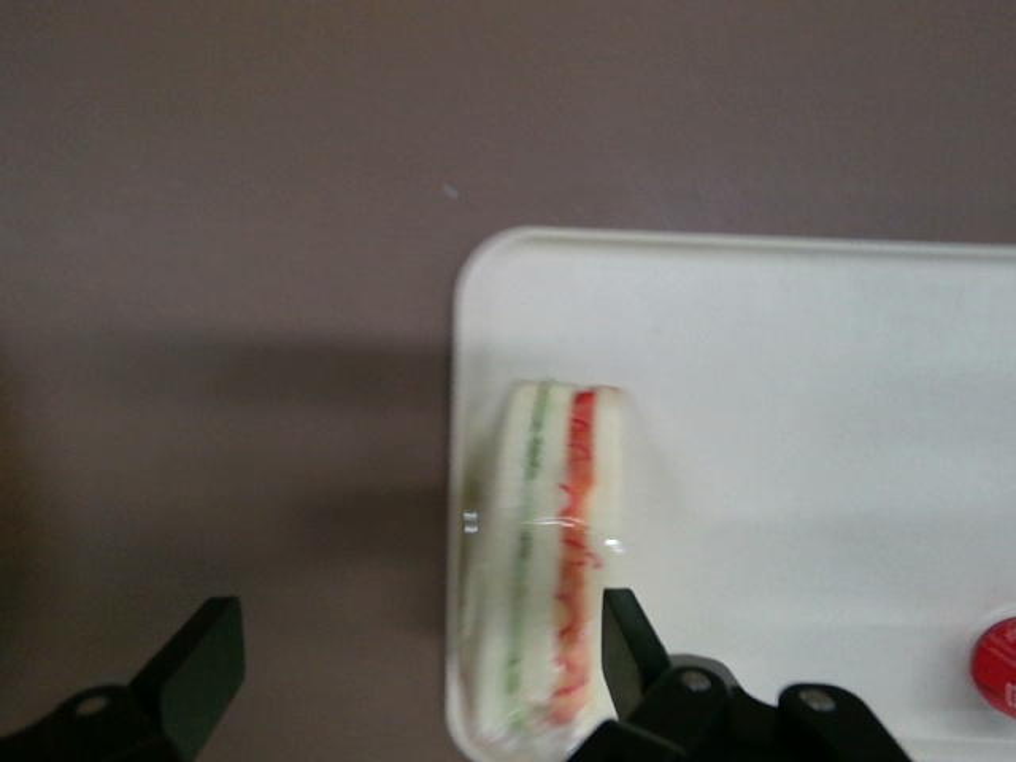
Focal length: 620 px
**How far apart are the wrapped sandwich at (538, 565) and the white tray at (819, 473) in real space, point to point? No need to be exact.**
15 cm

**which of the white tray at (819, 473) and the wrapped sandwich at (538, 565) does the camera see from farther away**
the white tray

